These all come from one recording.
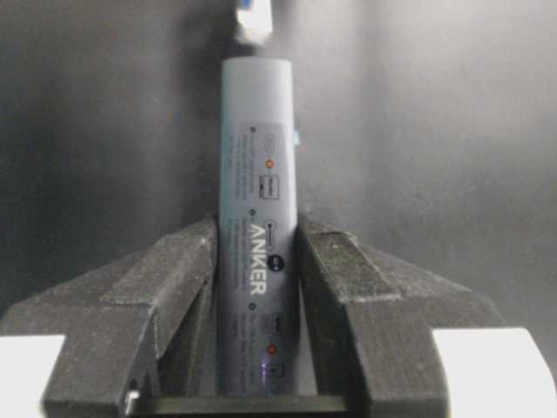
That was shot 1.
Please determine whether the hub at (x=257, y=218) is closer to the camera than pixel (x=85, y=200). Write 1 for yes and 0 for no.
1
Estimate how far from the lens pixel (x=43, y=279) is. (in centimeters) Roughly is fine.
20
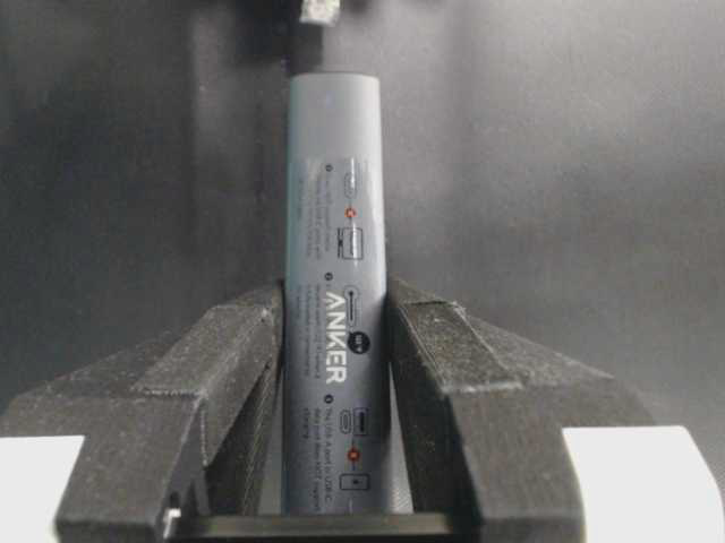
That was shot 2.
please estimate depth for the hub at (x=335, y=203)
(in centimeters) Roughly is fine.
15
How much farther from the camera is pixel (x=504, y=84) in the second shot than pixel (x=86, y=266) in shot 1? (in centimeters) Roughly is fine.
6
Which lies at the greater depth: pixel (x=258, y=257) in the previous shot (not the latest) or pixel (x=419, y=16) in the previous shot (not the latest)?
pixel (x=419, y=16) in the previous shot (not the latest)
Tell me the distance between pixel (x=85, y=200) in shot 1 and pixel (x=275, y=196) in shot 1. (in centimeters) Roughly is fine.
9
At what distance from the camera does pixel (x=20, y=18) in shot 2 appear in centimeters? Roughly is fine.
26
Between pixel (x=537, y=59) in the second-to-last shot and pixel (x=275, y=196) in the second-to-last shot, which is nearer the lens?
pixel (x=275, y=196) in the second-to-last shot
